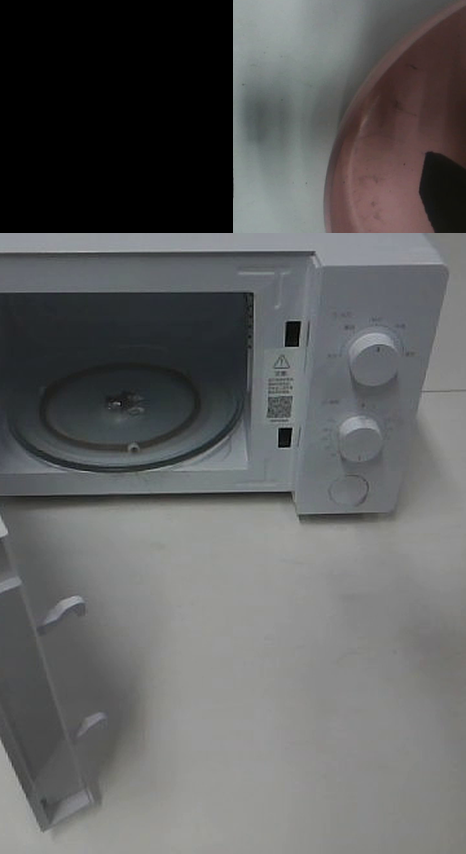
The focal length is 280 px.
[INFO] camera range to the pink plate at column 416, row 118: 0.157 m
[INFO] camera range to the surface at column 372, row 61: 0.151 m
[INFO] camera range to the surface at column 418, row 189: 0.172 m
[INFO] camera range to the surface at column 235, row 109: 0.144 m
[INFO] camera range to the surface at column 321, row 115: 0.154 m
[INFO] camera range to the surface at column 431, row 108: 0.156 m
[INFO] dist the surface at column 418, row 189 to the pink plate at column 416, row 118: 0.045 m
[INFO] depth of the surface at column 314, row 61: 0.145 m
